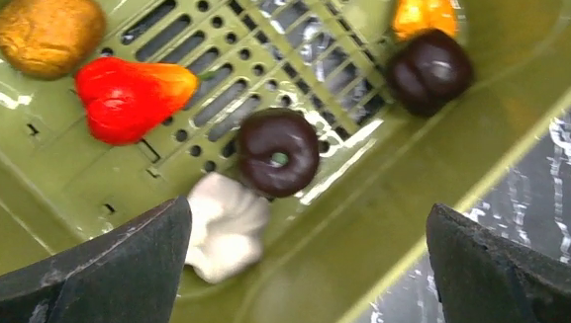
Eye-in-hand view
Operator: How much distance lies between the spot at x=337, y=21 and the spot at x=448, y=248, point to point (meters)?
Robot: Roughly 0.259 m in a straight line.
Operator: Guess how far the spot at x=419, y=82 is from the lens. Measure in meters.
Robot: The spot at x=419, y=82 sits about 0.299 m away.
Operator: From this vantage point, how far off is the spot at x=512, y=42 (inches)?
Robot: Somewhere near 11.5 in.
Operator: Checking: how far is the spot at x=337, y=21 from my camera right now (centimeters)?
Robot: About 34.1 cm from the camera.
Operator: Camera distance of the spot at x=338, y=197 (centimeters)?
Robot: The depth is 32.4 cm.
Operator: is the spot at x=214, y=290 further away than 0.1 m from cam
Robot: yep
